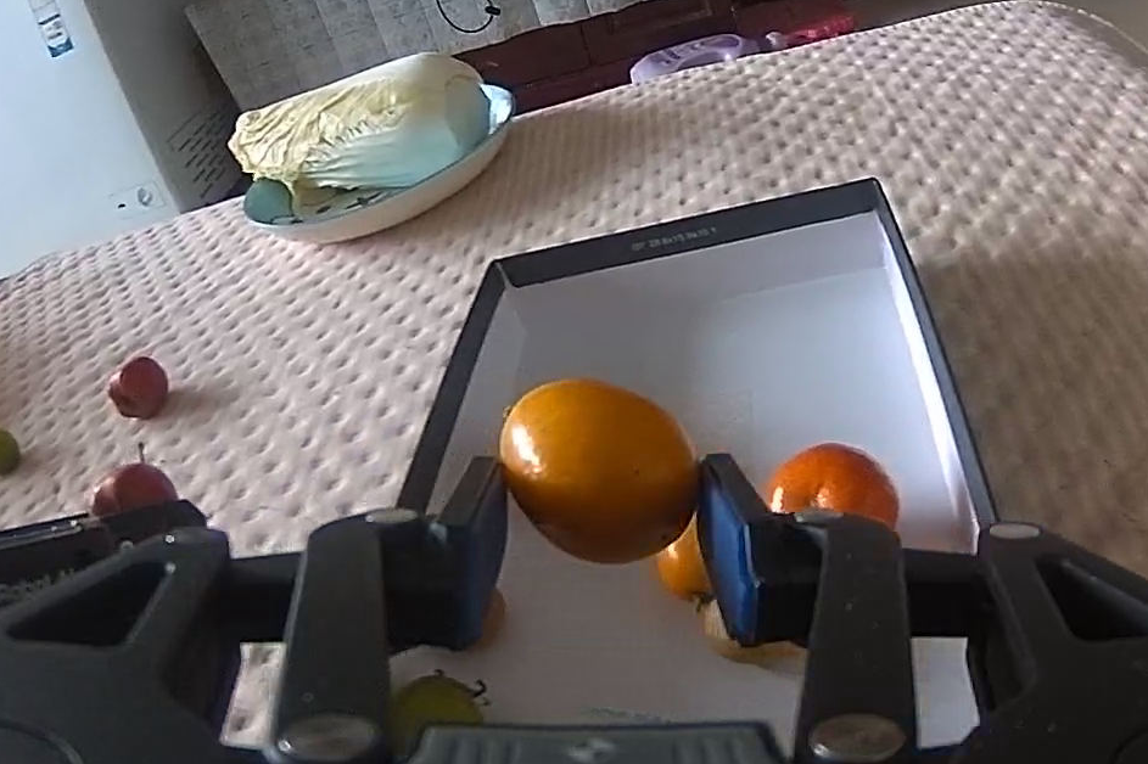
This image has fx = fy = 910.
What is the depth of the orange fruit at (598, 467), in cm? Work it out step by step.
Physical size ≈ 2.9 cm
Edges: (598, 381), (598, 561)
Size in the image = 561 − 381 = 180 px
Distance = focal length × physical size / size in the image = 910 × 2.9 / 180 = 14.7 cm
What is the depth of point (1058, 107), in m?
0.457
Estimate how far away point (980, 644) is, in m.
0.080
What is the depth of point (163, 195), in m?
1.889
